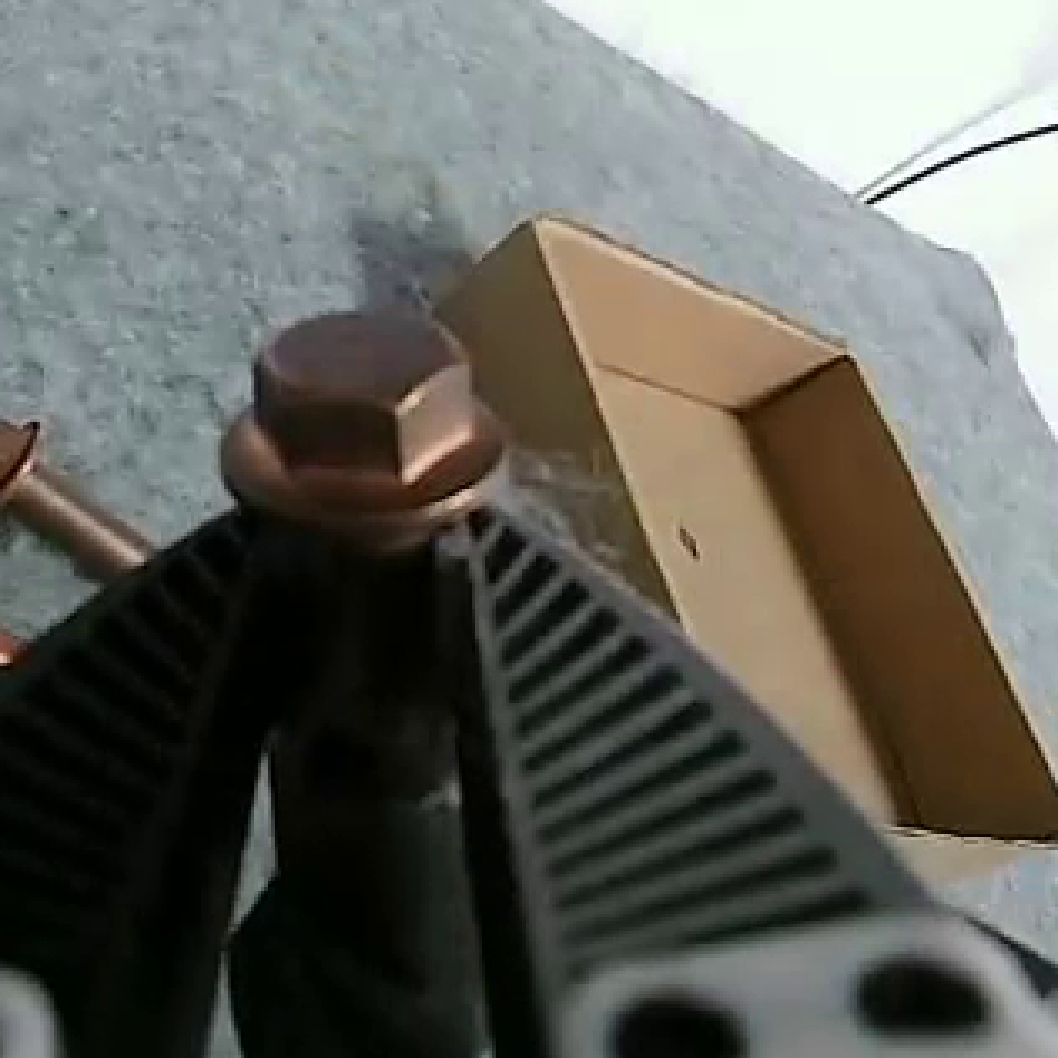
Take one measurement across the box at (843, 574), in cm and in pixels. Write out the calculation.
True size ≈ 19.7 cm
Edge pixels: (499, 246), (1057, 777)
Size in pixels = √((1057 - 499)² + (777 - 246)²) = 770 px
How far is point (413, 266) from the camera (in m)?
0.40
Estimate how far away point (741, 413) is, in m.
0.47
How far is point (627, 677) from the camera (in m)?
0.10
